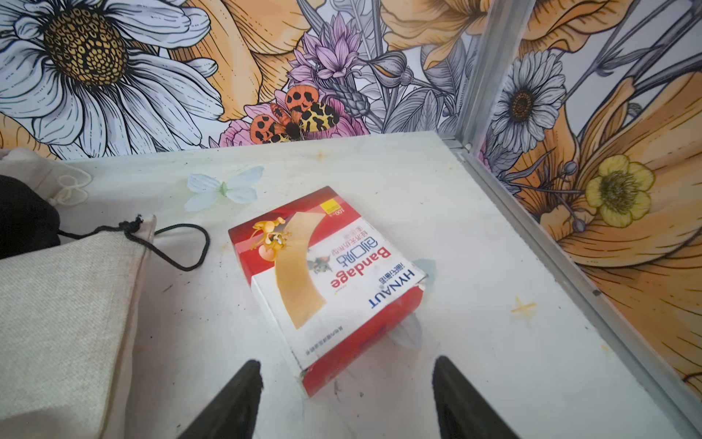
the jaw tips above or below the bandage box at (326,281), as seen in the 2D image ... Below
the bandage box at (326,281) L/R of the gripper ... Left
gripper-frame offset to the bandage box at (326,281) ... 14 mm to the left; 23 mm down; 81 mm forward
